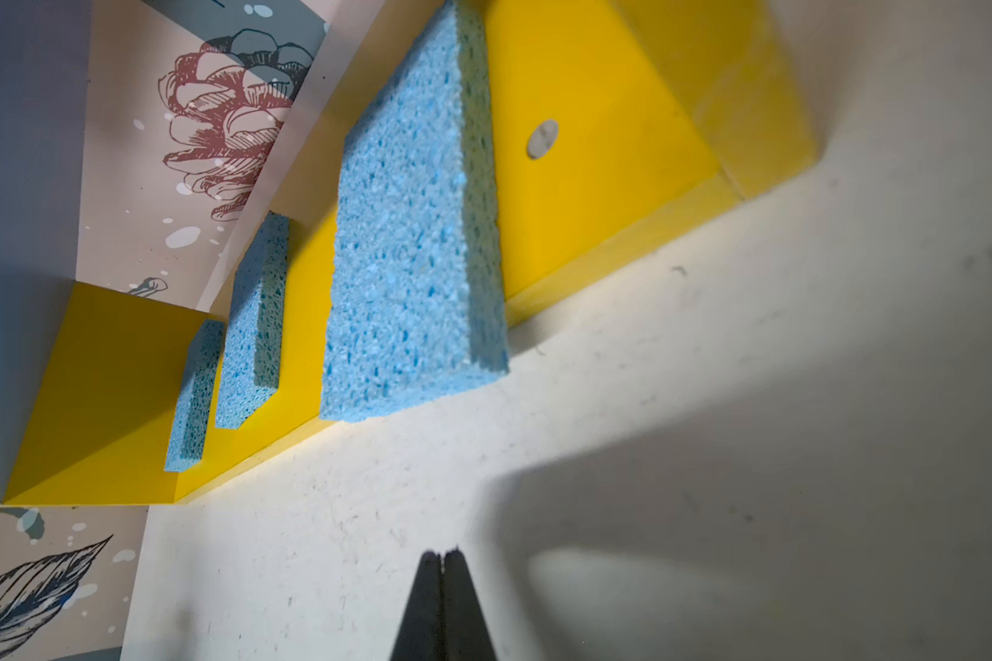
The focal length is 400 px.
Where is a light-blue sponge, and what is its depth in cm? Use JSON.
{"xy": [250, 364], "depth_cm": 23.0}
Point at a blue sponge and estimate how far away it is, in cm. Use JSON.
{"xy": [414, 332], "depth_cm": 10.7}
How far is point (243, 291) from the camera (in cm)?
28.1
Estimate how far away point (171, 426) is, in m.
0.420
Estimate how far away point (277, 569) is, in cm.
20.7
